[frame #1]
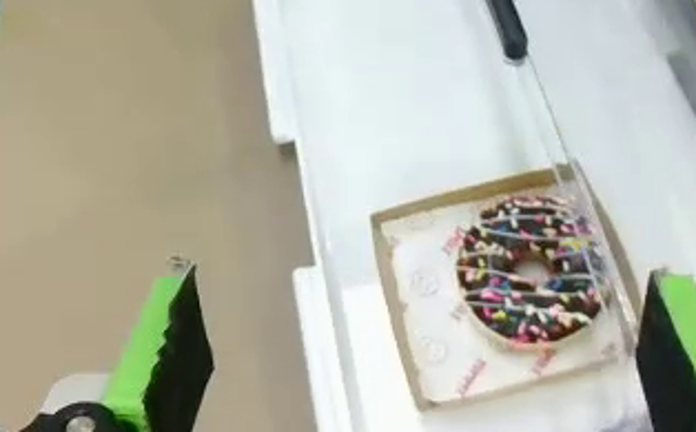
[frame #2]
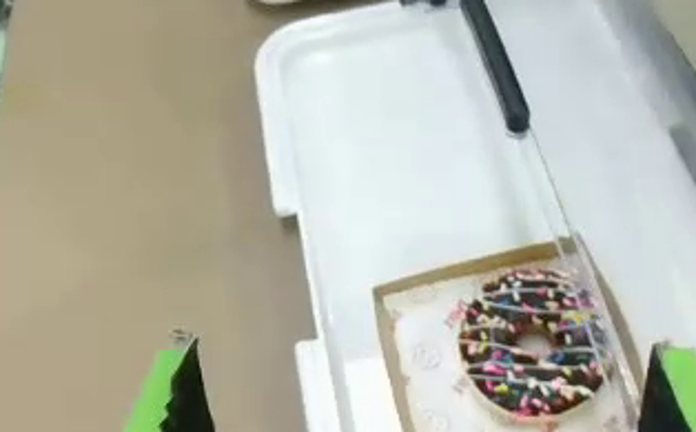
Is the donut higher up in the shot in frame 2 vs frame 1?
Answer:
no
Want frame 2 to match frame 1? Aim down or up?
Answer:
down
